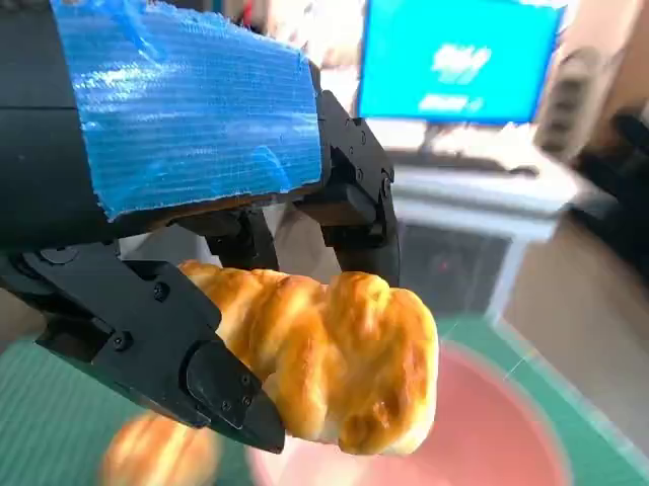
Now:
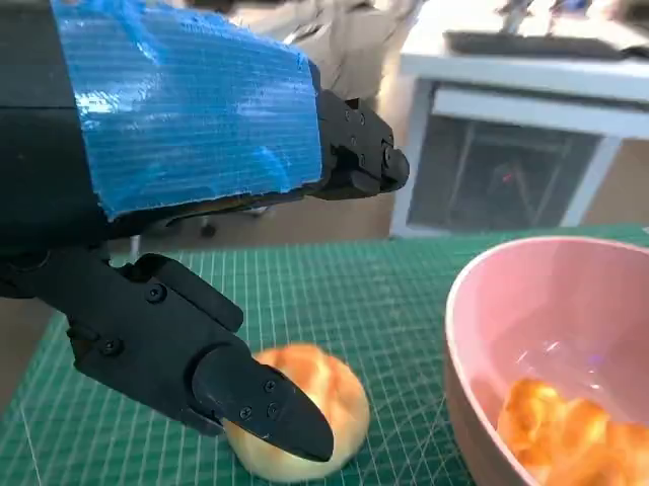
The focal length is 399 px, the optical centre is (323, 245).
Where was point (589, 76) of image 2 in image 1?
[482, 190]
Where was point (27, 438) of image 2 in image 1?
out of view
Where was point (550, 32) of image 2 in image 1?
[459, 151]
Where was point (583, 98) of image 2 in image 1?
[481, 206]
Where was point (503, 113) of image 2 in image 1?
[418, 216]
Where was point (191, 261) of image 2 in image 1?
hidden
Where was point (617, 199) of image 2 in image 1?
[542, 288]
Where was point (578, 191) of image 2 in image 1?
[496, 282]
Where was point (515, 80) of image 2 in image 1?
[424, 190]
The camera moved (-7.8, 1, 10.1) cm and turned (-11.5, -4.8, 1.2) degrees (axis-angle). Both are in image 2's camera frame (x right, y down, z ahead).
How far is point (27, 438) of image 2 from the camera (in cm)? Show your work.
In image 1: out of view, so can't triangulate
Depth by eye ≈ 22.1 cm
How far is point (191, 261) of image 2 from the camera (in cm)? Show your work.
In image 1: hidden, so can't triangulate
Depth by eye ≈ 35.7 cm
